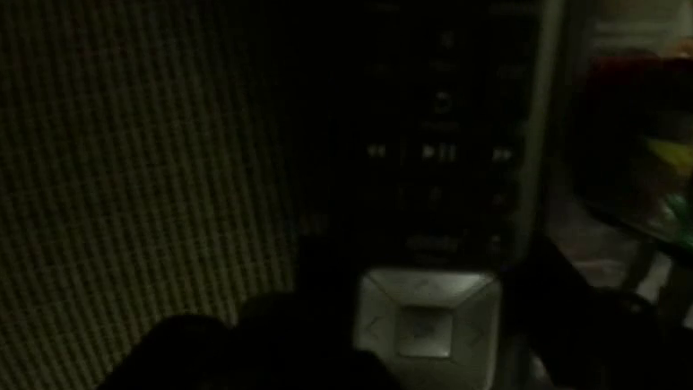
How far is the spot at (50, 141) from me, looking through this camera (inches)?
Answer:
9 in
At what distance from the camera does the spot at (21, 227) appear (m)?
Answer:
0.24 m
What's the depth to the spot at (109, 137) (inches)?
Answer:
9 in
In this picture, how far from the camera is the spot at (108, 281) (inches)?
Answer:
10 in
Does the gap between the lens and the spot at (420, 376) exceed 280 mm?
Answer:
nope
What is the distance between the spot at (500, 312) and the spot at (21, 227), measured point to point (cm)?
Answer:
18 cm
